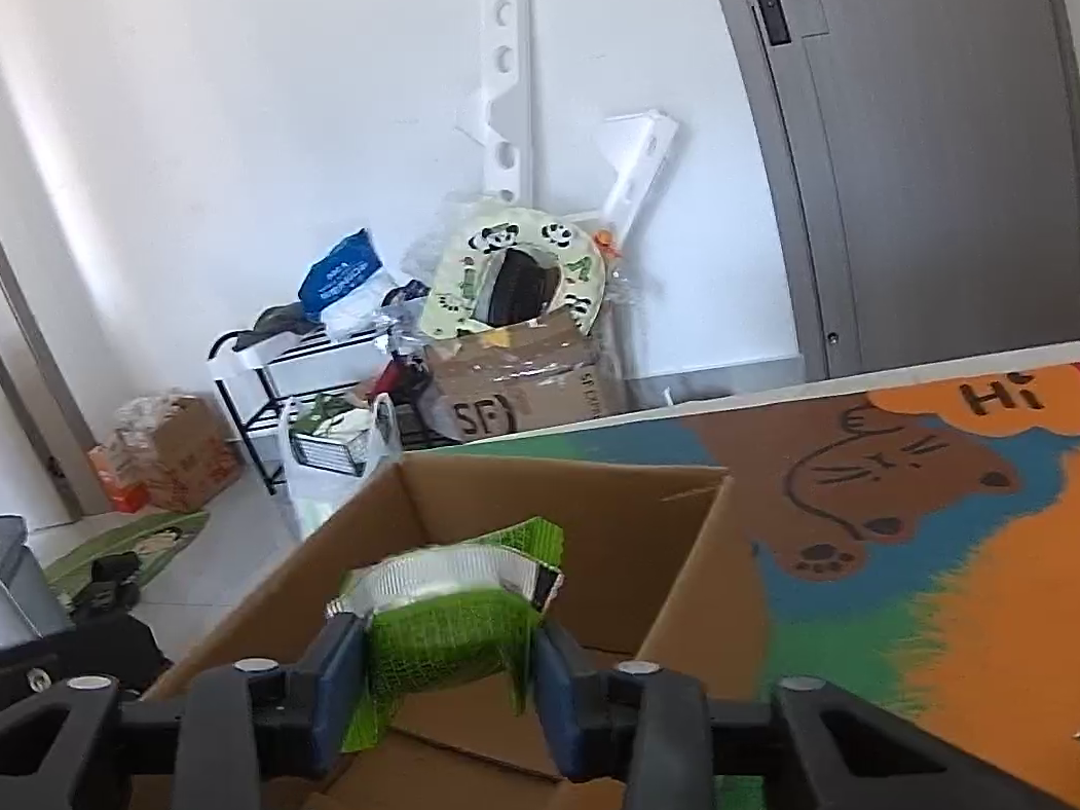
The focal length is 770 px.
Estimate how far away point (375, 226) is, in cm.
200.6
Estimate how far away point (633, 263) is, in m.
1.824
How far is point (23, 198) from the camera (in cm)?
230.4
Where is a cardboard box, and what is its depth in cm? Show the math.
Position in the image: (544, 372)
Endpoints: (442, 398), (612, 355)
Size in the image = √((612 − 442)² + (398 − 355)²) = 175 px
True size ≈ 41.3 cm
Depth = focal length × true size ÷ size in the image = 770 × 41.3 ÷ 175 = 181.7 cm
